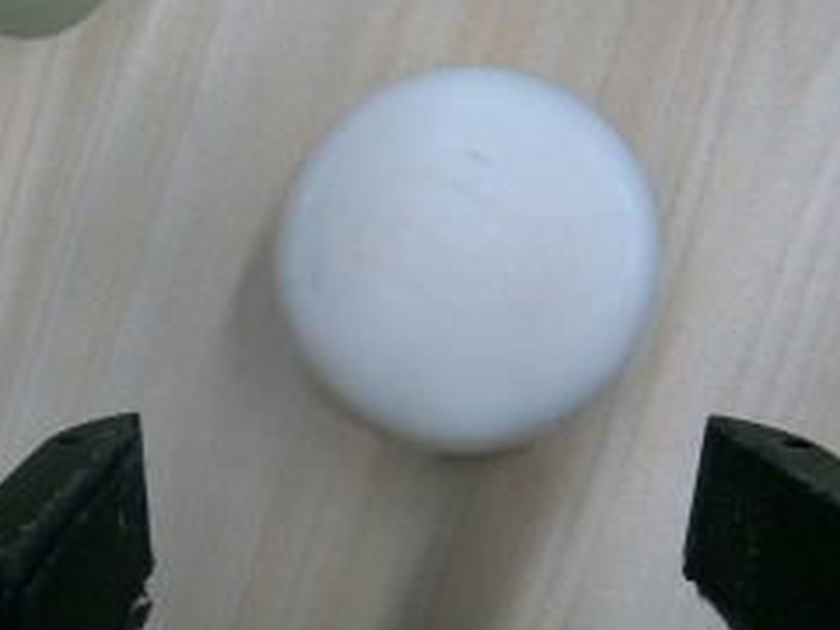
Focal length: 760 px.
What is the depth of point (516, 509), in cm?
15.6
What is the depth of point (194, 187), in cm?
16.4
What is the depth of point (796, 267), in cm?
15.1
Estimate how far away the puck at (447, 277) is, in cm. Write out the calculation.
Actual span ≈ 6.1 cm
Edge pixels: (335, 390), (603, 123)
Span in pixels = √((603 - 335)² + (390 - 123)²) = 378 px
Depth = focal length × actual span / span in pixels = 760 × 6.1 / 378 = 12.3 cm
